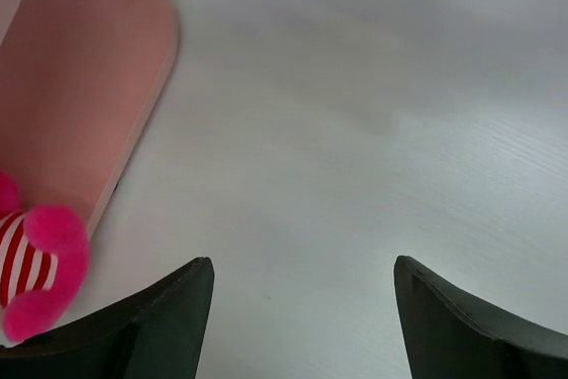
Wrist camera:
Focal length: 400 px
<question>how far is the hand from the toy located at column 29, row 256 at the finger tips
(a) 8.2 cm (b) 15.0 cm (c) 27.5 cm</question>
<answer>c</answer>
